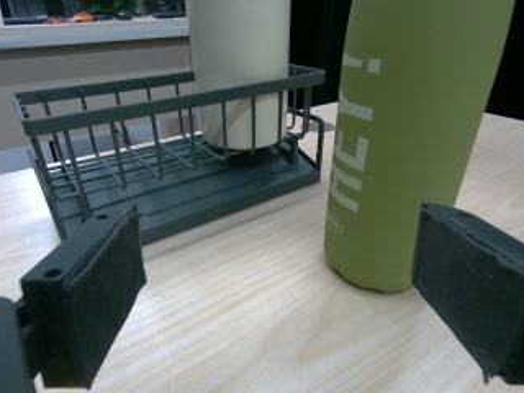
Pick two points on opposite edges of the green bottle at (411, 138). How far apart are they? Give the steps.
Physical span: about 6.4 cm
Edge pixels: (338, 122), (470, 151)
Apparent span = sqrt((470 - 338)^2 + (151 - 122)^2) = 135 px
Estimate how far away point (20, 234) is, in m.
0.282
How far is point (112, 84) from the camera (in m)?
0.291
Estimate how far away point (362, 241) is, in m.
0.199
